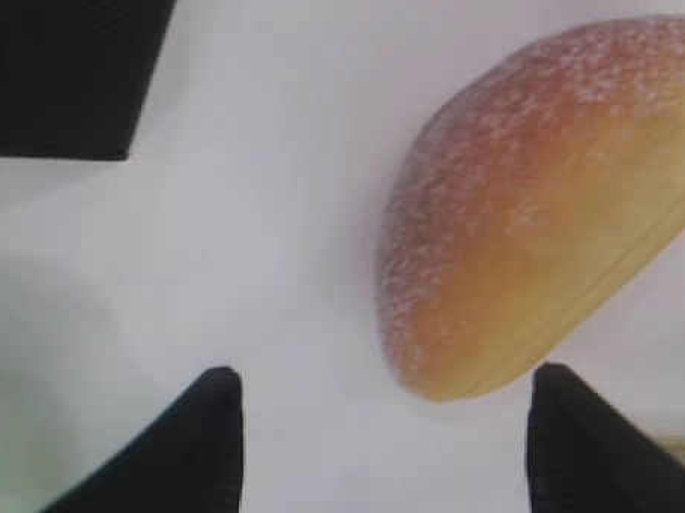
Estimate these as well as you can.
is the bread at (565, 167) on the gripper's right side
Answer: yes
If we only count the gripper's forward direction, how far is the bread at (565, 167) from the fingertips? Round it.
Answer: approximately 7 cm
